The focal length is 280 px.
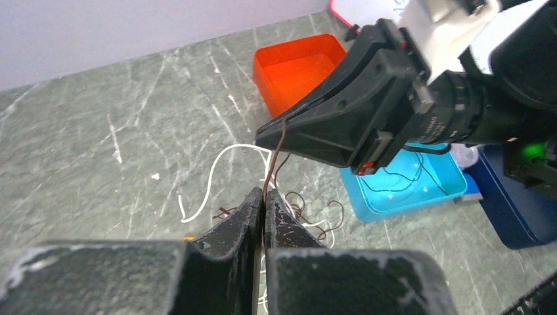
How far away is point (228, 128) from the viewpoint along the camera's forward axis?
528mm

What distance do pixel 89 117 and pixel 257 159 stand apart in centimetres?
31.3

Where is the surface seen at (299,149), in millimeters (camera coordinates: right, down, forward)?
(18, -8, 236)

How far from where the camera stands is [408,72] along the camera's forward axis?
16.2cm

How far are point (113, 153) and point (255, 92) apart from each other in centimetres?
28.2

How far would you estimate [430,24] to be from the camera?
159mm

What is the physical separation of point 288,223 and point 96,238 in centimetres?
43.6

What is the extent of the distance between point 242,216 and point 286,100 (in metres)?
0.49

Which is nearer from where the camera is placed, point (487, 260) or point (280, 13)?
point (487, 260)

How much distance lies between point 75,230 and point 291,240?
0.47m

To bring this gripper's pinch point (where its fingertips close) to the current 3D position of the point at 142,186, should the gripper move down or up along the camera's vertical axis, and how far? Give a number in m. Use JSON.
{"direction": "down", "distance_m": 0.026}

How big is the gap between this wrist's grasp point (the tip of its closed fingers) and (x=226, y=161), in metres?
0.36

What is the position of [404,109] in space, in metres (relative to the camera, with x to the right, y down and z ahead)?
(0.080, -0.031, 0.178)

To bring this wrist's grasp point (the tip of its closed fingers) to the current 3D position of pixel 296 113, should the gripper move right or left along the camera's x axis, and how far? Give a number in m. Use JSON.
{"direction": "right", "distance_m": 0.020}

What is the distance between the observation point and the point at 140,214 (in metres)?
0.44

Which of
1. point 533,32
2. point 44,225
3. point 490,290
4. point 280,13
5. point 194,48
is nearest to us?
point 533,32

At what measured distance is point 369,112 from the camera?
7.55 inches

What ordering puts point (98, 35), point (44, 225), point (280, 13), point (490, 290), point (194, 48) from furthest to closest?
point (280, 13), point (194, 48), point (98, 35), point (490, 290), point (44, 225)

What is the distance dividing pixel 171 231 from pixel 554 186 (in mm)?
444

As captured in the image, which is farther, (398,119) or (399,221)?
(399,221)

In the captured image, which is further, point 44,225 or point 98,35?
point 98,35

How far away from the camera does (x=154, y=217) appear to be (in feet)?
1.45

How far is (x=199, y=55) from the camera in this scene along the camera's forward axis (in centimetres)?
59.7

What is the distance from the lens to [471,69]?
20.4cm

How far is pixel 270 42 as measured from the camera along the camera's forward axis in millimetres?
638

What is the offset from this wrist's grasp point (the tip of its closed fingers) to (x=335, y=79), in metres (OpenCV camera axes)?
(0.048, -0.075, 0.055)

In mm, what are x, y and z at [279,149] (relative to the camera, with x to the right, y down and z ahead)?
(1, -8, 229)
